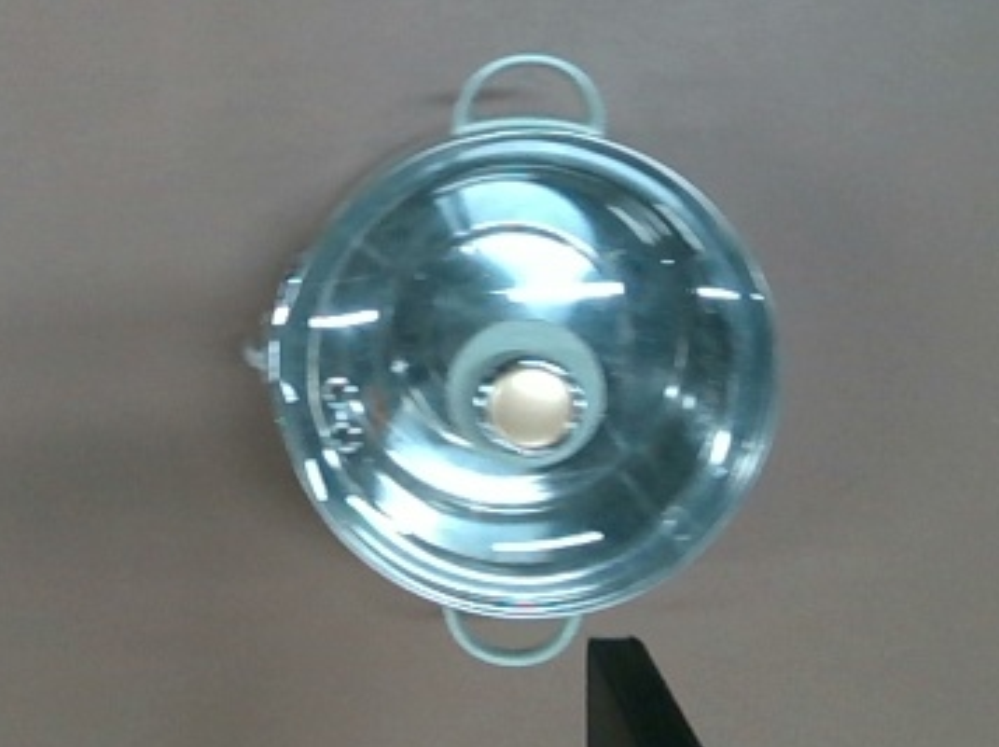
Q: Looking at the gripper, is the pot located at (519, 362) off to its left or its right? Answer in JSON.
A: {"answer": "right"}
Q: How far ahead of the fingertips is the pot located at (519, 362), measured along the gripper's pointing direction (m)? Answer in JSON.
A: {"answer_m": 0.32}
